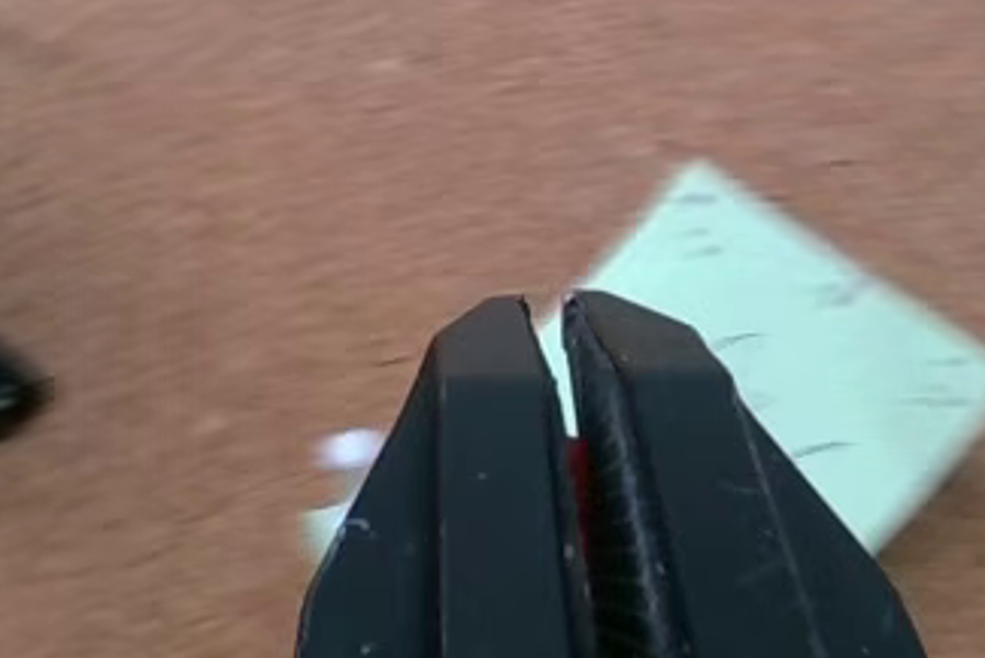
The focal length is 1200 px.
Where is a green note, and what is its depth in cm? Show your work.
Pixel: (862, 380)
Edge pixels: (652, 207), (952, 467)
Span in pixels = √((952 − 652)² + (467 − 207)²) = 397 px
Real span ≈ 4.5 cm
Distance = focal length × real span ÷ span in pixels = 1200 × 4.5 ÷ 397 = 13.6 cm
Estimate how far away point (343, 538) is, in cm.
7.1
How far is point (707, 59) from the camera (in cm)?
21.8
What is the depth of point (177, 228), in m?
0.198
